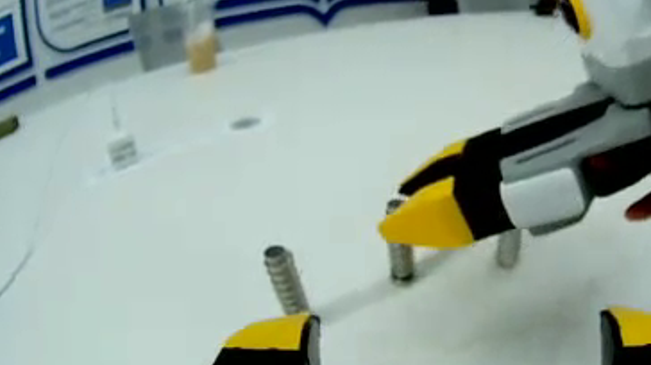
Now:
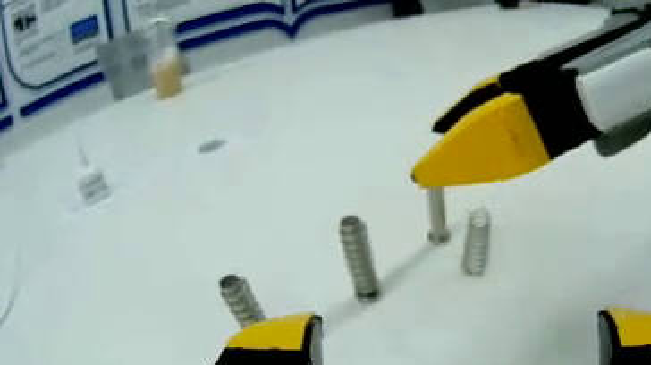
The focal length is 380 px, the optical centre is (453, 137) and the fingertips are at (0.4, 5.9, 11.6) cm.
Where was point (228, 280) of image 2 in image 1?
[272, 250]
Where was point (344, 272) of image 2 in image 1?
[383, 253]
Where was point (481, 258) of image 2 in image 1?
[515, 252]
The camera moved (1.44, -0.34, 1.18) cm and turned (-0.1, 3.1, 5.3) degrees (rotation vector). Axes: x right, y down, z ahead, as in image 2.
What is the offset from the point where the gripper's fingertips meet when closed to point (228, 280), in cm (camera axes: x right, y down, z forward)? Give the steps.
Same point in image 1: (272, 250)
Lens distortion: too large to triangulate
Estimated depth ≈ 15.0 cm
Right of the camera ≈ -10.8 cm
Down from the camera ≈ 6.8 cm
Offset = (right, down, depth) − fingertips = (-10.8, 6.8, 15.0) − (0.4, 5.9, 11.6) = (-11.2, 0.9, 3.4) cm
Between the fingers? no
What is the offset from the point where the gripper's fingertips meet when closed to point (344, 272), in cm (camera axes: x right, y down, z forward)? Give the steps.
Same point in image 1: (383, 253)
Lens distortion: too large to triangulate
Estimated depth ≈ 23.4 cm
Right of the camera ≈ -7.2 cm
Down from the camera ≈ 9.0 cm
Offset = (right, down, depth) − fingertips = (-7.2, 9.0, 23.4) − (0.4, 5.9, 11.6) = (-7.6, 3.1, 11.8) cm
Between the fingers? no
